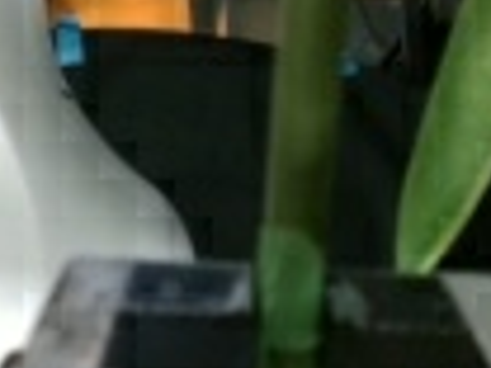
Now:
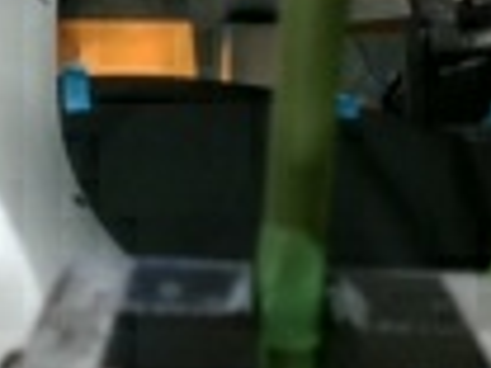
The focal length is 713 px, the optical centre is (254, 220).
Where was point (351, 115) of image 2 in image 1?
[352, 72]
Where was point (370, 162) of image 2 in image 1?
[369, 120]
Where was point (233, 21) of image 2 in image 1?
out of view
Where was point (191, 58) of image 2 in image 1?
[187, 26]
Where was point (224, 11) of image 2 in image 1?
out of view
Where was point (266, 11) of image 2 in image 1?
out of view
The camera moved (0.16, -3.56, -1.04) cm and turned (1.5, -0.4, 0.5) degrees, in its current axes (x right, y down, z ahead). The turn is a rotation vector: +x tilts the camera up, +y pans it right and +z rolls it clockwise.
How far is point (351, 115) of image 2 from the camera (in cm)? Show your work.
In image 1: (352, 72)
Lens distortion: small
With the camera's turn undone = (352, 72) rotated by (-1.5, 0.4, -0.5) degrees = (355, 90)
Shift in y = 90 − 115 = -25 px
Pixels from centre = 90 − 220 = -130 px
Depth = (focal length × move down − pixels from centre × move ahead) / shift = (713 × (-3.56) − (-130) × (-1.04)) / (-25) = (-2538.28 − 135.2) / (-25) = -2673.48 / (-25) = 106.9 cm
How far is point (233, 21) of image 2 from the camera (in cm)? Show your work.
In image 1: out of view, so can't triangulate
Depth ≈ 211.8 cm
